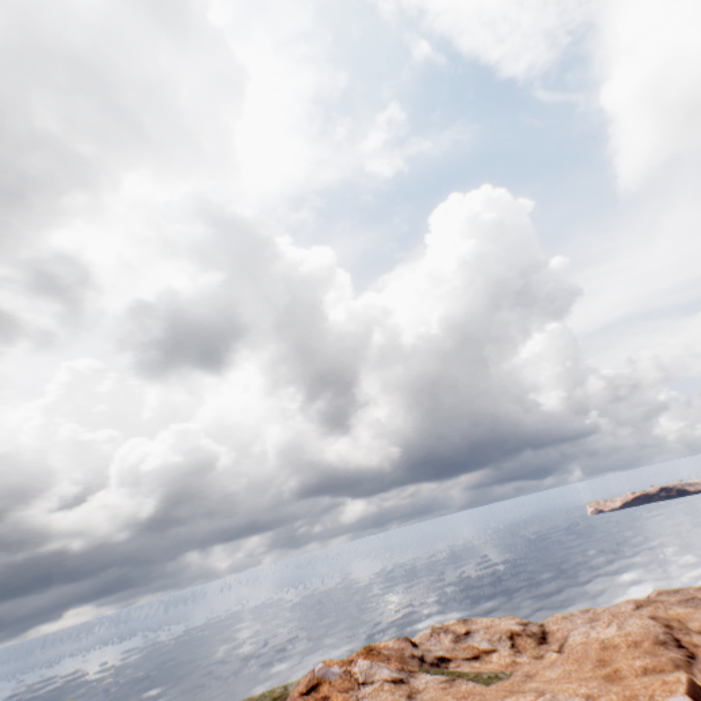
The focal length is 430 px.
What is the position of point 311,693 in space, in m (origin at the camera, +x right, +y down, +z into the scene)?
(-2.07, 19.69, 24.13)

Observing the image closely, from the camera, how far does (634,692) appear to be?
1865 centimetres

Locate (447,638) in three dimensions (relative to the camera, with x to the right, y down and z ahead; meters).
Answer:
(8.53, 24.79, 35.49)

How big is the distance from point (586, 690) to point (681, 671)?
5.65 metres

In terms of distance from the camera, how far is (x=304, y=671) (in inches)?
3030

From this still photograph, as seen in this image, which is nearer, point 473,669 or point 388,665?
point 388,665

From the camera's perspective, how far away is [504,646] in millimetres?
35107

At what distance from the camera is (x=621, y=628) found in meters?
33.2

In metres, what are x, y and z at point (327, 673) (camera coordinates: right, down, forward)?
(-1.17, 18.91, 24.59)

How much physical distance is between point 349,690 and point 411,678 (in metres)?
5.35

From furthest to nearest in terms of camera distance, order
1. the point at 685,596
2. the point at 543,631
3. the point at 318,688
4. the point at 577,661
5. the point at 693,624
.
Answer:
the point at 685,596 > the point at 543,631 > the point at 693,624 > the point at 577,661 > the point at 318,688

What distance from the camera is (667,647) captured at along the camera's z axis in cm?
2723

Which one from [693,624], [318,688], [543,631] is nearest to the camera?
[318,688]

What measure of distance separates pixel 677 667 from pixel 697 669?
1.73 metres

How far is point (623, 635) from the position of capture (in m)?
30.8

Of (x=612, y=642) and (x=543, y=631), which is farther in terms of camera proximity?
(x=543, y=631)

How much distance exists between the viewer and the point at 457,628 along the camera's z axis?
37.4 m

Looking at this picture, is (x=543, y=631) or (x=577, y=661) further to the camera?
(x=543, y=631)

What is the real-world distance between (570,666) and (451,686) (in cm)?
1096

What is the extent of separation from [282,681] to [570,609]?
52314mm

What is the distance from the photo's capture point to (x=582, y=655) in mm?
28635

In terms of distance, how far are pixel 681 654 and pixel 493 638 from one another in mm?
14527

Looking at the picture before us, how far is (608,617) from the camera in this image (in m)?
35.7
